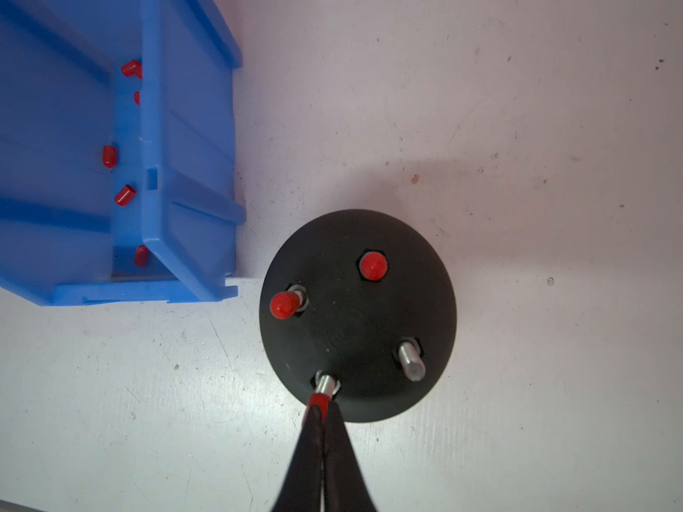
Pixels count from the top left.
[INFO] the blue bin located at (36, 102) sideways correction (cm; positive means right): -23.1
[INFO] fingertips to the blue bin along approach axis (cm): 18.7
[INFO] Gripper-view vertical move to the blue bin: up
